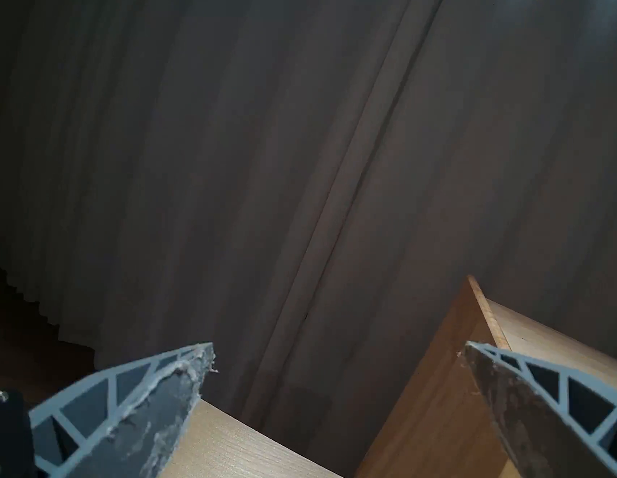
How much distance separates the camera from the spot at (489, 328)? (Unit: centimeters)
The camera is 27.8 centimeters from the spot at (489, 328).
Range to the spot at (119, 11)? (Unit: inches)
The spot at (119, 11) sits about 46.6 inches away.
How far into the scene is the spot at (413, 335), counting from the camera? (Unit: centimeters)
I'd say 103.0 centimeters.
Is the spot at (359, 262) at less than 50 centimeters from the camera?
No
